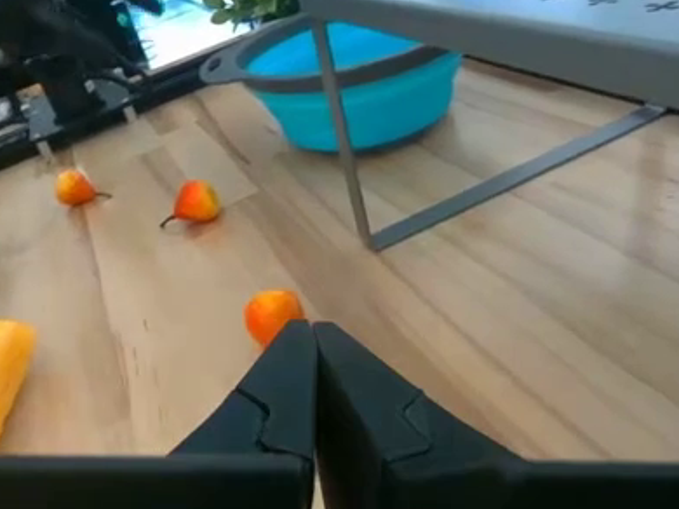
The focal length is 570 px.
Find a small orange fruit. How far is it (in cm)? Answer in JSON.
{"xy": [272, 309], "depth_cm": 28.0}
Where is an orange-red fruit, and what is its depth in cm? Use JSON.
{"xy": [79, 192], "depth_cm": 50.5}
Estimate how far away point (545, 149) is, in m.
0.379
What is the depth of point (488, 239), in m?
0.321
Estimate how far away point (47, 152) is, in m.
0.647
